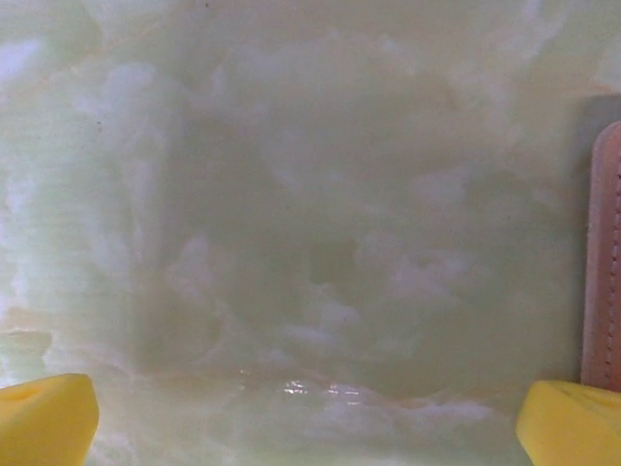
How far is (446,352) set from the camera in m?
0.092

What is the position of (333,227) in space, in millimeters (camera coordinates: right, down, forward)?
(5, -1, 90)

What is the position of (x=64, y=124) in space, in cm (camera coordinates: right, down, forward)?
(-5.4, -2.4, 9.4)

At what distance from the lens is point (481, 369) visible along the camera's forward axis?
9.2 cm

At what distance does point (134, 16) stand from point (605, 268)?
105 mm

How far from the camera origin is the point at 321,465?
102 millimetres

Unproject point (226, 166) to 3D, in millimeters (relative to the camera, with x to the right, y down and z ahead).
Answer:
(-17, -14, 91)

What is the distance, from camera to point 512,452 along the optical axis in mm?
94

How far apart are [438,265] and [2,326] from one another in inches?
4.14

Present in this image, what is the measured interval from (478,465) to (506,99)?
0.078 metres

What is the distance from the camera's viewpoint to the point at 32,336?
0.348ft

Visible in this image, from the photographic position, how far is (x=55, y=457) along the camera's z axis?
0.264ft

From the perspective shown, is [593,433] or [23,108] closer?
[593,433]

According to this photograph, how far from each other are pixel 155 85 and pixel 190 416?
0.249 ft

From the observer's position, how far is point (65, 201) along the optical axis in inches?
3.85

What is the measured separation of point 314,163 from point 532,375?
6.3cm

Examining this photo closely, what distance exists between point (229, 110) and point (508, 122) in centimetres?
5.4

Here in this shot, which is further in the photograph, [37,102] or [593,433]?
[37,102]

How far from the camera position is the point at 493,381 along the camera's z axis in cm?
9.2

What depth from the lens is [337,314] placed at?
0.094 meters
